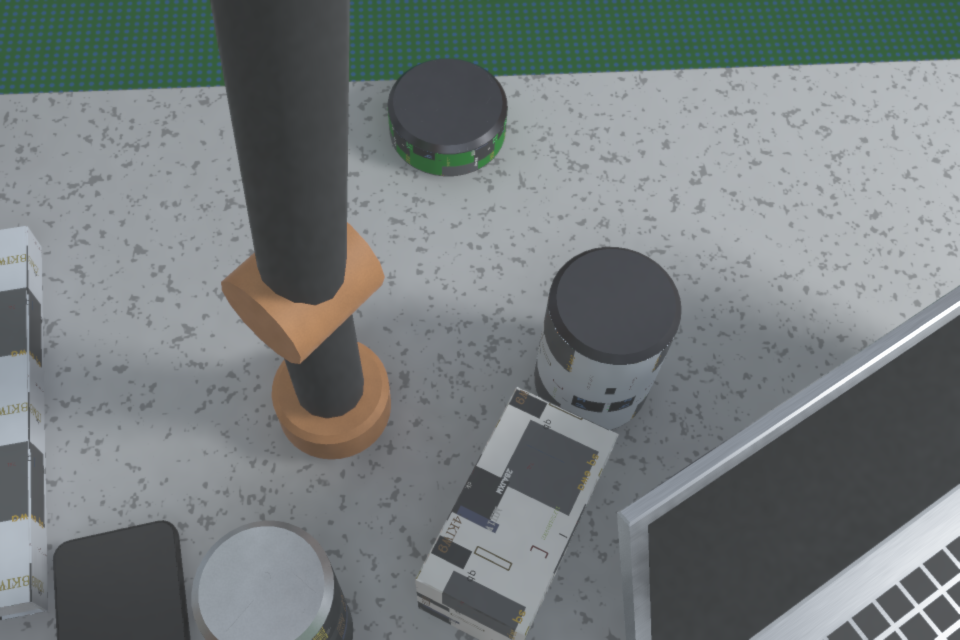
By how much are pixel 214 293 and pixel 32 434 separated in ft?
0.471

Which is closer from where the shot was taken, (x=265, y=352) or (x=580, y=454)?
(x=580, y=454)

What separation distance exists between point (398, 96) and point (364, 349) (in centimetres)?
19.8

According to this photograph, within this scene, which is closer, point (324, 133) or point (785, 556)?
point (324, 133)

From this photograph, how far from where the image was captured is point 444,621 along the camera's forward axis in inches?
22.99

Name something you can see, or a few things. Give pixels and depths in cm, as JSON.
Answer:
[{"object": "can", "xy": [606, 334], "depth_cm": 55.0}]

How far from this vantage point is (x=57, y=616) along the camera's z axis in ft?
1.876

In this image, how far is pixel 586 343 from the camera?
54.7 cm

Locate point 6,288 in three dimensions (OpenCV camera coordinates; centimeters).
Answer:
(-30.1, -2.0, 64.5)

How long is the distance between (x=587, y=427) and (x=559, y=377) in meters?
0.040

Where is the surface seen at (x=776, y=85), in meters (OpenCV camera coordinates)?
(0.226, -0.179, 0.775)

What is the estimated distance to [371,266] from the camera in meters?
0.490

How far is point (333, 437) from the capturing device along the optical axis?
59.8cm

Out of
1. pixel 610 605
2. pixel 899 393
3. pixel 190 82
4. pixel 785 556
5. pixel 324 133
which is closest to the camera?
pixel 324 133

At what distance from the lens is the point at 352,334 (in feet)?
1.771

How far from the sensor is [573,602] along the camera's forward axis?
1.943ft

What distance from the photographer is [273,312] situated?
465mm

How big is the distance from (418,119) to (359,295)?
24.8 centimetres
